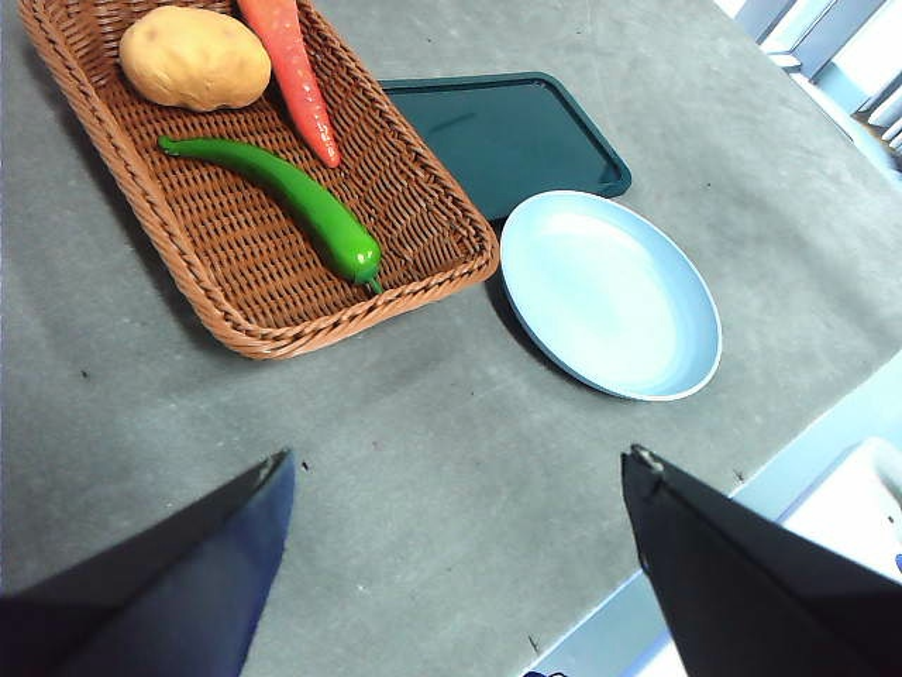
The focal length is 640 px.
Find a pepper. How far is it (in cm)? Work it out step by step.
Location: (289, 196)
Endpoints: (200, 138), (380, 264)
Size in pixels = sqrt((380 - 200)^2 + (264 - 138)^2) = 220 px
Real size: about 14.3 cm
Depth = focal length * real size / size in pixels = 640 * 14.3 / 220 = 41.6 cm
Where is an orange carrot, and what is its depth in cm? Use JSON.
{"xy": [292, 71], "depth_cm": 44.7}
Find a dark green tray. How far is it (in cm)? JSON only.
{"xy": [508, 133], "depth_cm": 59.4}
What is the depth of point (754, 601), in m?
0.086
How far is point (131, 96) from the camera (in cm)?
43.1
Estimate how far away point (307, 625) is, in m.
0.313
